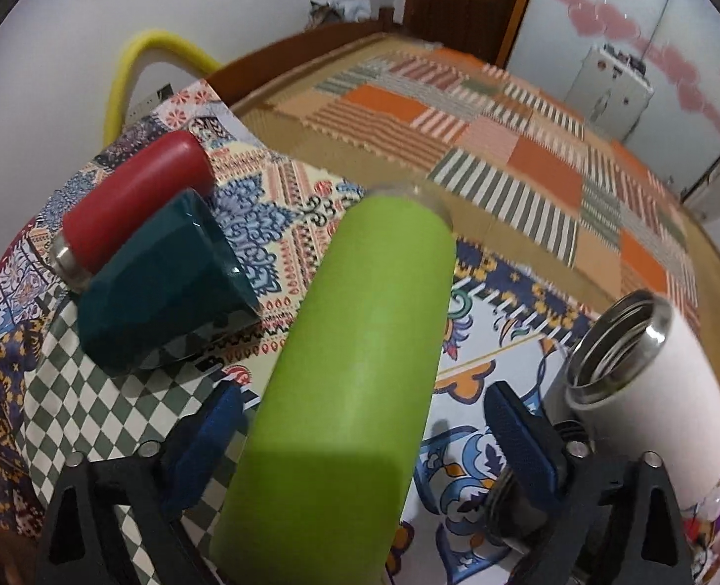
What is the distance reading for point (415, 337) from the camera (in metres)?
0.105

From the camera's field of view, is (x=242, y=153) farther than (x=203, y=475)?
Yes

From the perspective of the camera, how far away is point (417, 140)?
526 mm

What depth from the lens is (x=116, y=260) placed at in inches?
3.93

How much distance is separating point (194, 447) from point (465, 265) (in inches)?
6.88

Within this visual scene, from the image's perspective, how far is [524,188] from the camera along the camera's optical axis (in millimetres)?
492

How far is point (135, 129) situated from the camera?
1.233 feet

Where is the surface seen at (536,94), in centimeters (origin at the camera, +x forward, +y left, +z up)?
(73.9, -58.9, 67.6)

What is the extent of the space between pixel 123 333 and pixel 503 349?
0.193 meters

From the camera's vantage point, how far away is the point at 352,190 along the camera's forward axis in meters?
0.211

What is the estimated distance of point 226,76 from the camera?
48.3 cm

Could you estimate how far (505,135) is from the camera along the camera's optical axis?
0.571 meters

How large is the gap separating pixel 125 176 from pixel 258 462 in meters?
0.177

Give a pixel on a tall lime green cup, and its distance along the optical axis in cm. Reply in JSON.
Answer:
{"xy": [351, 371], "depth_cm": 9.4}

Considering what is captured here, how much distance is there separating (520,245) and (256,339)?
423mm

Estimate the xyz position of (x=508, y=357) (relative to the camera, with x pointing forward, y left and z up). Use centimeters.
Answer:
(15.9, -8.6, -3.7)

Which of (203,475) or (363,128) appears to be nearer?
(203,475)

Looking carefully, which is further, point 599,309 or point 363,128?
point 363,128

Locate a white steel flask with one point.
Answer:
[653,384]
